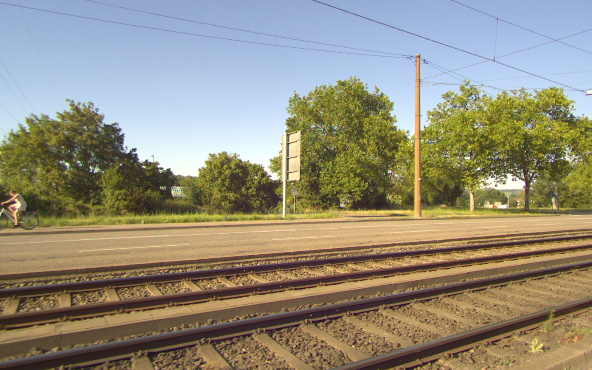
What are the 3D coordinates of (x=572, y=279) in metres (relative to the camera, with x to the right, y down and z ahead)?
(5.47, 1.81, 7.63)

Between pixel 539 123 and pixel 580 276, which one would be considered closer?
pixel 580 276

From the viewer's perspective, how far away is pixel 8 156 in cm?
2381

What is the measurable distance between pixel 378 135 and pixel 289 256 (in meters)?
36.4

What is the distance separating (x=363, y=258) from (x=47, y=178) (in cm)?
2312

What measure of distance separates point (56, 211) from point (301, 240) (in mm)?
17360

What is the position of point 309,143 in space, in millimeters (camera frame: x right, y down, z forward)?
(1500, -4720, 43670)

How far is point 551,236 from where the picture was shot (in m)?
14.8

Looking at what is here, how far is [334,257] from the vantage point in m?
8.98

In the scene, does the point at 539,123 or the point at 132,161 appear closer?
the point at 132,161

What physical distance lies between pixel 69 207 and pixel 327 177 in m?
28.0

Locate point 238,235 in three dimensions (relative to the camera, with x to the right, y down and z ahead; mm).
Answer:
(-2087, 1762, 13370)

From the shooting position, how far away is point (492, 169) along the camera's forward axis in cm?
3920

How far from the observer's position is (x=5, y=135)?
23.6 m

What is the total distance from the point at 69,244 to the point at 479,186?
36.8m

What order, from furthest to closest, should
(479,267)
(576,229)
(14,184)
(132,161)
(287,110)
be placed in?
(287,110) → (132,161) → (14,184) → (576,229) → (479,267)

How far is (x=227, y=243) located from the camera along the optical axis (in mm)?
11343

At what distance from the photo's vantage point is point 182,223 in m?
17.9

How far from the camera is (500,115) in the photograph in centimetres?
3653

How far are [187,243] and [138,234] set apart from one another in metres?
3.53

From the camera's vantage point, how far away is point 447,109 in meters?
39.1

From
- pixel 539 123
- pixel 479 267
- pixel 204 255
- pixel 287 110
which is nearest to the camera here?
pixel 479 267

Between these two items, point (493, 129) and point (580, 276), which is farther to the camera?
point (493, 129)
